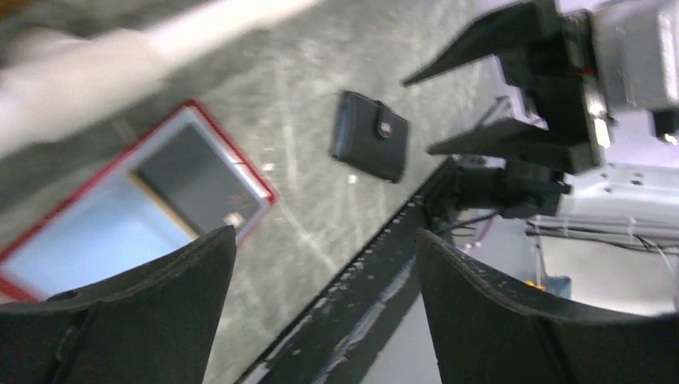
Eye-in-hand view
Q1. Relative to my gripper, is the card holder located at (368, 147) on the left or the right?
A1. right

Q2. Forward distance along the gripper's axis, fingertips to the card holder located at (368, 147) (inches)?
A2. 7 inches

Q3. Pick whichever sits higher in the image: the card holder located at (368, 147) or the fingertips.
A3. the card holder located at (368, 147)

